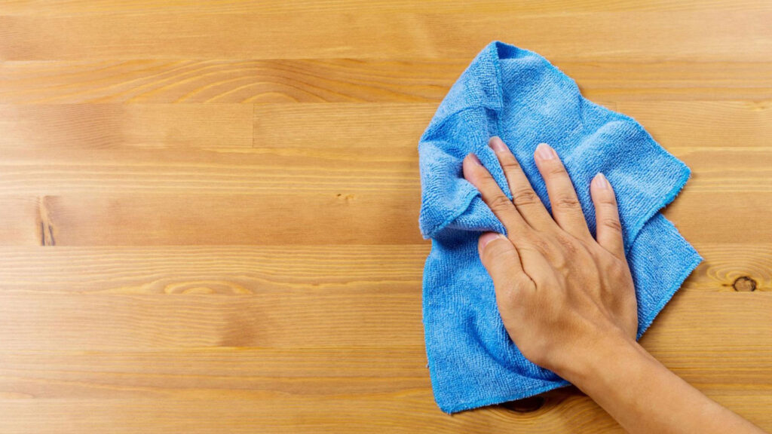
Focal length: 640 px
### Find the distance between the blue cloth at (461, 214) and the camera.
~49.4 centimeters

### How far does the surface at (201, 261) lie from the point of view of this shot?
~54.6 centimeters

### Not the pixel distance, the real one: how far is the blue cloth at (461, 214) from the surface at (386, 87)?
~14.9 centimeters

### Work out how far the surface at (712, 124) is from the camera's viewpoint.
~56.0 centimeters

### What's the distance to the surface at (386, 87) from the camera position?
~57.2 centimeters

